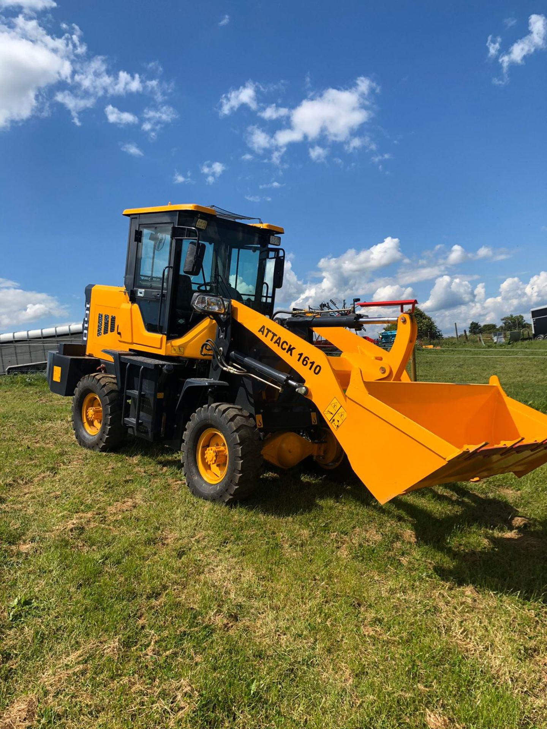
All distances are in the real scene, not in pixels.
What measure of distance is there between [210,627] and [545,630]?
7.07 ft

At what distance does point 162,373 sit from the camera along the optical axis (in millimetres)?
6133

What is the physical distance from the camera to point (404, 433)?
3920 mm

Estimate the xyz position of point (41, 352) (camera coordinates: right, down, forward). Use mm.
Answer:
(-10810, -575, 23312)

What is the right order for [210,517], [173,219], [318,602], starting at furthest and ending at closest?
[173,219] → [210,517] → [318,602]

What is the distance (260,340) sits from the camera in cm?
586

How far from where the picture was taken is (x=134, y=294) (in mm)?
6898

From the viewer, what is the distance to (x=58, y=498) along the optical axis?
5.33 meters

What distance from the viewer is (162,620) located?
10.6 ft

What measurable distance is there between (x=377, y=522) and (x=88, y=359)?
17.4ft

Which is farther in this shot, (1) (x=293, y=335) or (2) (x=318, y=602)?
(1) (x=293, y=335)

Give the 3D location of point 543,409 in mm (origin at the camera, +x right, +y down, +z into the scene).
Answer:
(5038, 847, 9352)

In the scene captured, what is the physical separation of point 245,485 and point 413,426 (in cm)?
189

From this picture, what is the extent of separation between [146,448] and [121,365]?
4.45 feet

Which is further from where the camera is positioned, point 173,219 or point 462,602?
point 173,219

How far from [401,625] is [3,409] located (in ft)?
33.2

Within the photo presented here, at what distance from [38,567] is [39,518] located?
1004 mm

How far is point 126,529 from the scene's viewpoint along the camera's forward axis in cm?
459

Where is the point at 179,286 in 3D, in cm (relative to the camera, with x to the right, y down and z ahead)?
(-117, -97, 622)

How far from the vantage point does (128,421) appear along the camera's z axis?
6609 millimetres

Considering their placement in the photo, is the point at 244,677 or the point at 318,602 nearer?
the point at 244,677

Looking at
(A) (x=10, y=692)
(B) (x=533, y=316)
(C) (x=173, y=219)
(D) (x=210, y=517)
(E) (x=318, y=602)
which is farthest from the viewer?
(B) (x=533, y=316)

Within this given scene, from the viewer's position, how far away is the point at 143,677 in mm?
2754
